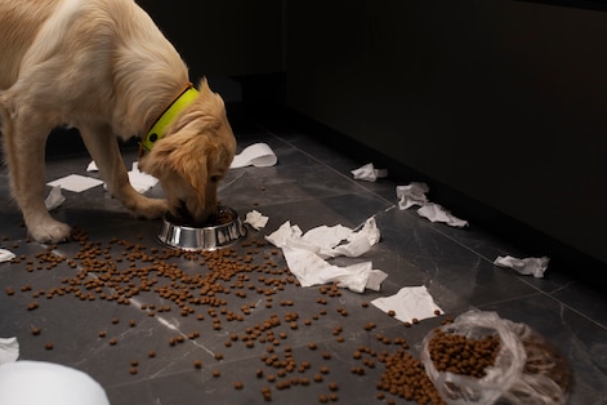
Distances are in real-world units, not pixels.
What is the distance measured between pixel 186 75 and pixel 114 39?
33cm

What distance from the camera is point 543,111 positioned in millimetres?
2811

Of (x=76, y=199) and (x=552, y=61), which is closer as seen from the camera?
(x=552, y=61)

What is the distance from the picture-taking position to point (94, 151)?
3.32 metres

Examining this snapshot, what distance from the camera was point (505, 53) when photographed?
2.95 metres

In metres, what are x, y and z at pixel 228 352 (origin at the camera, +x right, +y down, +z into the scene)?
(-0.24, 0.49, 2.29)

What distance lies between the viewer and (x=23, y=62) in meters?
2.90

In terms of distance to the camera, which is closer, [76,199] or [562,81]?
[562,81]

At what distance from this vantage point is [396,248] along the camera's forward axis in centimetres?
310

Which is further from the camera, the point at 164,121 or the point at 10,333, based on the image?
the point at 164,121

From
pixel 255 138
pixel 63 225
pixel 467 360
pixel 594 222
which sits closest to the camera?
pixel 467 360

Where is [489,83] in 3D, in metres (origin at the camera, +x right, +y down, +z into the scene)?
(0.79, -0.51, 3.07)

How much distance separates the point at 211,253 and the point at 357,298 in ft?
2.35

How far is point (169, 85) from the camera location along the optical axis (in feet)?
9.46

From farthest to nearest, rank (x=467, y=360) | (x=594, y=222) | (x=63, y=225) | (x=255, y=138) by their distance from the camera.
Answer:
(x=255, y=138)
(x=63, y=225)
(x=594, y=222)
(x=467, y=360)

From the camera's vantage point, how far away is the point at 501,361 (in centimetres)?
217

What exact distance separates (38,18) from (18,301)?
1.16 m

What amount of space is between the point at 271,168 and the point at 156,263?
140cm

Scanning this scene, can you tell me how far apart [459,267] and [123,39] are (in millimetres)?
1659

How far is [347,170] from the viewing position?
4.10m

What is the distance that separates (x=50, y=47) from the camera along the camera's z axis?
2.82 meters

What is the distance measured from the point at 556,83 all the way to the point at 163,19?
8.13 feet

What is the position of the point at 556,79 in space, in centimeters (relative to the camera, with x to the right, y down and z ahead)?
(96, -47, 273)
